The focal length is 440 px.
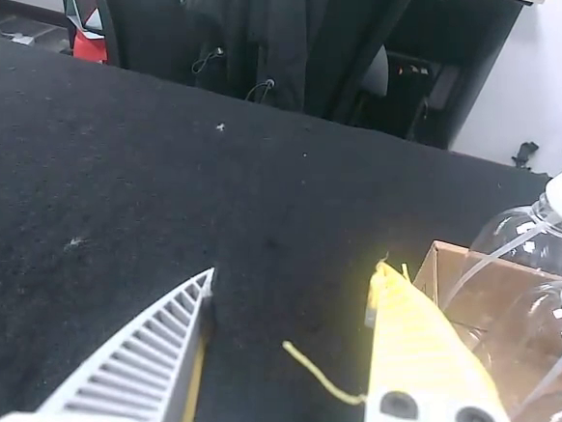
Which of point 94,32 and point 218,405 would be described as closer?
point 218,405

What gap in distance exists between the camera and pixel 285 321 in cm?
24.3

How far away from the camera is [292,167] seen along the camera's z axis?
0.356 metres

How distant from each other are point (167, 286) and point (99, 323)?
0.131 ft

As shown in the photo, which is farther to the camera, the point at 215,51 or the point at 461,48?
the point at 461,48

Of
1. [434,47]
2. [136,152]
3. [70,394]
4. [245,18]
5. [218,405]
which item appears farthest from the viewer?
[434,47]

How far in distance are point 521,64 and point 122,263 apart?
1641 mm

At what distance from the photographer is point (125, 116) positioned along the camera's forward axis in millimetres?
372

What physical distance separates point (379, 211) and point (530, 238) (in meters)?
0.154

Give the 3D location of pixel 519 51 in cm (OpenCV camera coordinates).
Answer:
(80.2, -53.8, 150.5)

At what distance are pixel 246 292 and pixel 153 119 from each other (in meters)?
0.198

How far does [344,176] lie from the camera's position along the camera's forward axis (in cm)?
35.8

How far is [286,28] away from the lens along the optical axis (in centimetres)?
48.6

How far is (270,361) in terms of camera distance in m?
0.223

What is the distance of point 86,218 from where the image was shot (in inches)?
10.86

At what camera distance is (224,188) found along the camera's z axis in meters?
0.321

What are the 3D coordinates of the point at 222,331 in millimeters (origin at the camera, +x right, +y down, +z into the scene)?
(-31, 63, 231)

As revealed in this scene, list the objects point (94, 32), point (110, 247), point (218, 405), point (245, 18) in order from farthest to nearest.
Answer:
point (94, 32)
point (245, 18)
point (110, 247)
point (218, 405)

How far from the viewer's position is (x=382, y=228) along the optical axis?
31.7cm

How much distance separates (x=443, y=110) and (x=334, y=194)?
59.86 inches

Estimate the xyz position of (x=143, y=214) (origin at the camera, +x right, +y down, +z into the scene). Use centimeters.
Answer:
(-9.1, 0.3, 28.7)

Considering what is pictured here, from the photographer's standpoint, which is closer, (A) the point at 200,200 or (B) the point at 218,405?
(B) the point at 218,405

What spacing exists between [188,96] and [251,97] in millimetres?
134
